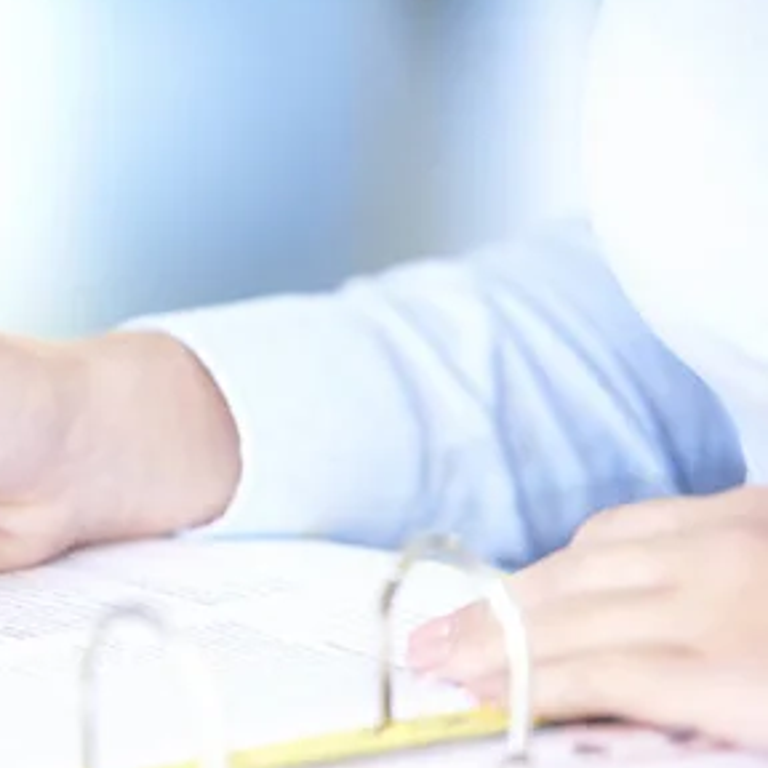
Q: Tell me the distance from the camera to the shirt sleeve at <457, 401>. In centimeters, please. Leave out the unit.
A: 109.7
Q: Is the shirt cuff less than 200 centimetres from the camera? Write 1 for yes and 0 for no.
A: 1
Q: Estimate, in the real 3D scene, the distance from the shirt cuff at <310, 417> to the shirt sleeve at <457, 401>. In centimeters, please. Leave out the unit.
A: 5.6
Q: Give the depth of point <633, 134> relative to the camera. In centimeters, please. Leave out the unit.
A: 96.7
Q: The binder ring at <497, 609>: more than 200 centimetres from the lens or not? Write 1 for yes and 0 for no.
A: 0
Q: How far away from the viewer does point <596, 305> sit? In centimeters, please. Leave out the unit.
A: 113.8
